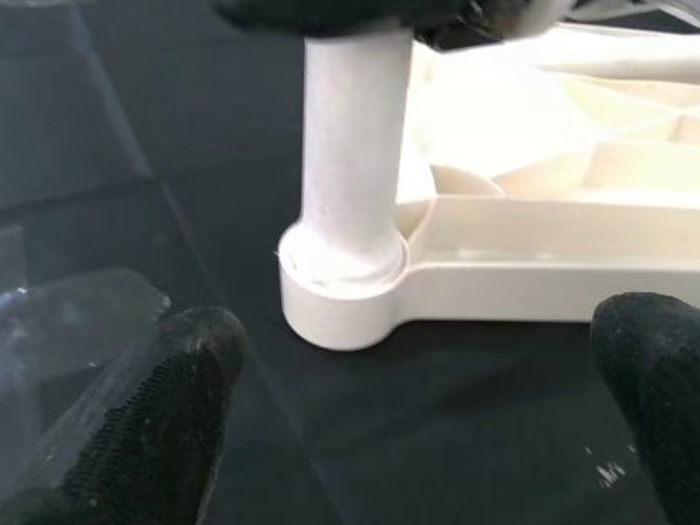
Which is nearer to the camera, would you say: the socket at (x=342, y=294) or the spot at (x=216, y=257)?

The socket at (x=342, y=294) is closer to the camera.

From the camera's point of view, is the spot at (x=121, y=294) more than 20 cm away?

yes

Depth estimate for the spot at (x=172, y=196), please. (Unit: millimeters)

336 mm from the camera.

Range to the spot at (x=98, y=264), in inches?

I'd say 11.4 in.

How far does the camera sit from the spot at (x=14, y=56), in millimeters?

About 443 mm from the camera.

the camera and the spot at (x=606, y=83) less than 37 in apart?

yes

